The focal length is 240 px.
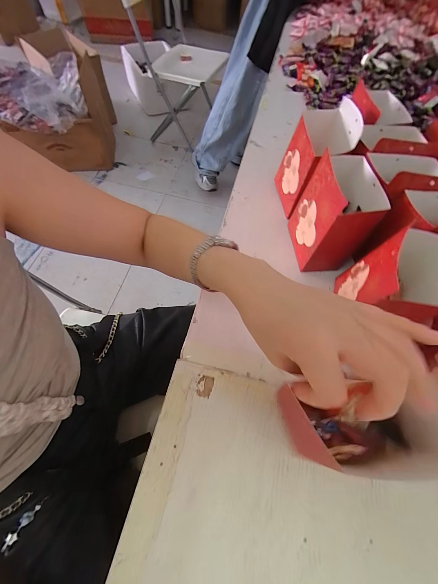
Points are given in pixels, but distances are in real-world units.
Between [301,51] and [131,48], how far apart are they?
4.939 feet

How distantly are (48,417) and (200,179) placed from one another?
1335mm

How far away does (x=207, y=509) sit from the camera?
10.07 inches

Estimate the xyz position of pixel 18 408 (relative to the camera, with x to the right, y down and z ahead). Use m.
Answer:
(-0.187, 0.108, 0.226)

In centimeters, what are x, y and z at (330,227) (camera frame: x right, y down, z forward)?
(13.6, -7.9, 29.6)

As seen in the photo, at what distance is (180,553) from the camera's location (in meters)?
0.238

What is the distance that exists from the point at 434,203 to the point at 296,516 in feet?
1.343

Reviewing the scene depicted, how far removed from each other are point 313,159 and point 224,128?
1.046m

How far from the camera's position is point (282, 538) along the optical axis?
0.813 feet

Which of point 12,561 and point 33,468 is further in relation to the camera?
point 12,561

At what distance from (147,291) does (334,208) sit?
42.92 inches

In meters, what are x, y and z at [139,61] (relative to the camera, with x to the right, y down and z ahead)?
(-0.505, -1.462, 1.539)

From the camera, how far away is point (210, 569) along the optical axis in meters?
0.235

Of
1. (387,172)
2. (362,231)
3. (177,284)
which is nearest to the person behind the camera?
(362,231)

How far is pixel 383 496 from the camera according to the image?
26.4 centimetres

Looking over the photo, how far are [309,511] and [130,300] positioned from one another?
1.143 metres

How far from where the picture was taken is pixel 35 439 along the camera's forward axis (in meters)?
0.290

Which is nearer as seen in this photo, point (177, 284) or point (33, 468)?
point (33, 468)

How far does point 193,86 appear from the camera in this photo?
1.211 m

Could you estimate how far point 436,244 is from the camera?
0.903 feet

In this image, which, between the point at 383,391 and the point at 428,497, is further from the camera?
the point at 428,497

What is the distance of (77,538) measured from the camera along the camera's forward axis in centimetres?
37.8

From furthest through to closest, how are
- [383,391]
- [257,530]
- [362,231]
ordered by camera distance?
[362,231] → [257,530] → [383,391]
